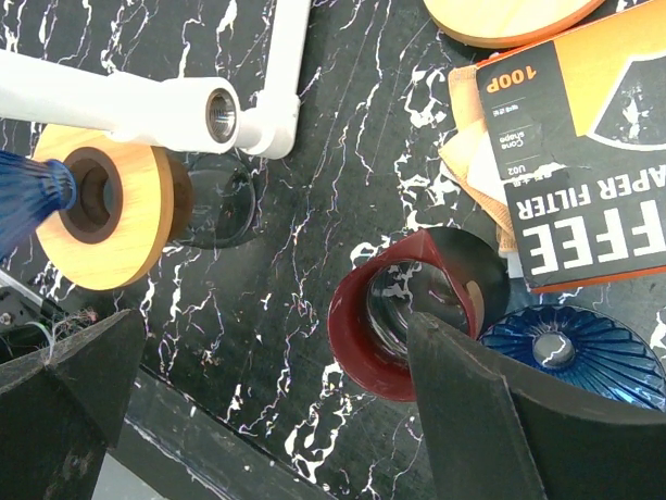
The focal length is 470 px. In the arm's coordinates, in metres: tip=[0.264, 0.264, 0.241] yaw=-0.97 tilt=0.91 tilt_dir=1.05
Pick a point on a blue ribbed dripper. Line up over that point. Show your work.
Blue ribbed dripper: at (5, 190)
Where the gripper would land: (429, 267)
Gap right in the picture ~ -0.150 m
Gap up in the picture ~ 0.048 m
Picture right, in the arm's axes = (cos(yaw), sin(yaw)) = (cos(-0.97), sin(-0.97)) = (0.565, -0.825)
Picture up, in the arm's axes = (-sin(yaw), cos(yaw)) = (0.825, 0.565)
Move = gap right * picture right + gap up * picture up = -0.150 * (0.565, -0.825) + 0.048 * (0.825, 0.565) = (-0.045, 0.151) m
Target = tip + move = (0.264, 0.264) + (-0.045, 0.151) = (0.219, 0.415) m
Length of the move = sqrt((-0.045)**2 + 0.151**2) = 0.158 m
Lined up before the move (within 0.02 m)? 0.158 >= 0.02, so no
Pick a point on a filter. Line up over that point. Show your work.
Filter: at (572, 342)
Where the gripper would land: (429, 267)
Gap right in the picture ~ 0.093 m
Gap up in the picture ~ -0.046 m
Picture right, in the arm's axes = (cos(yaw), sin(yaw)) = (cos(-0.97), sin(-0.97)) = (0.565, -0.825)
Picture up, in the arm's axes = (-sin(yaw), cos(yaw)) = (0.825, 0.565)
Move = gap right * picture right + gap up * picture up = 0.093 * (0.565, -0.825) + (-0.046) * (0.825, 0.565) = (0.015, -0.103) m
Target = tip + move = (0.264, 0.264) + (0.015, -0.103) = (0.279, 0.161) m
Length of the move = sqrt(0.015**2 + (-0.103)**2) = 0.104 m
Lined up before the move (within 0.02 m)? 0.104 >= 0.02, so no
